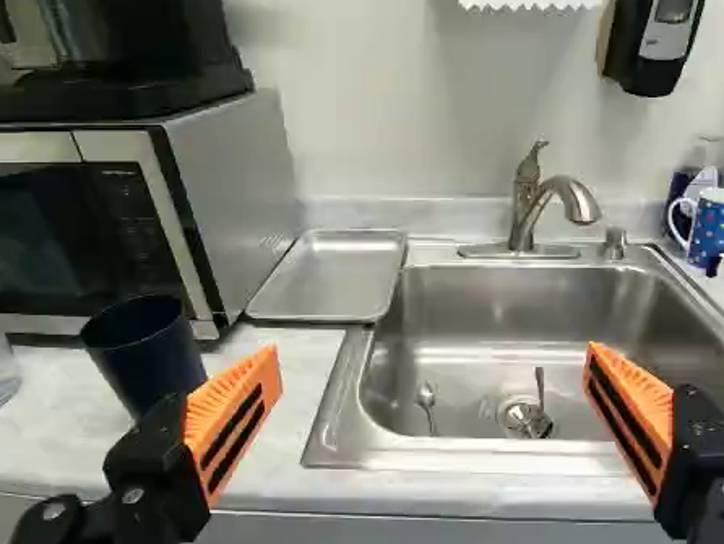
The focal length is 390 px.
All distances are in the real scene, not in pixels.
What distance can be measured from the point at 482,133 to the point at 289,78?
0.407 metres

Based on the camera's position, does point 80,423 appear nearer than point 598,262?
Yes

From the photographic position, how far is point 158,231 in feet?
1.703

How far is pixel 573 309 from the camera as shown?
0.763 meters

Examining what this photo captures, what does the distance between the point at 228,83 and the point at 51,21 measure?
0.210 metres

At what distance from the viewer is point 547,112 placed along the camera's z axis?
29.06 inches

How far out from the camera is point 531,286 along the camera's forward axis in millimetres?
764

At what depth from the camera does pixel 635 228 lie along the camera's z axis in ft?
2.585

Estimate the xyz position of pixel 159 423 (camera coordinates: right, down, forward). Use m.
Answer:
(-0.062, 0.047, 0.133)

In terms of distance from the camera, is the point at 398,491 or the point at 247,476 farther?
the point at 247,476

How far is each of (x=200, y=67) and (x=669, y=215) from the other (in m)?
0.868

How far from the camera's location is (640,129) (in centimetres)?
71.6

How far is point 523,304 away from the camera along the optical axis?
78.2 cm

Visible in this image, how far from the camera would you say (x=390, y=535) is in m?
0.449

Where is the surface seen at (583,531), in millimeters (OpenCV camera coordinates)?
(248, 294, 403)

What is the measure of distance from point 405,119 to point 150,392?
648 millimetres

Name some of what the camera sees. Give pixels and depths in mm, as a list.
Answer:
- metal tray (328, 278): 785 mm
- pale desk (275, 466): 451 mm
- sink (447, 330): 836 mm
- microwave (229, 195): 612 mm

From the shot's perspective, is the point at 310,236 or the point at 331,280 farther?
the point at 310,236
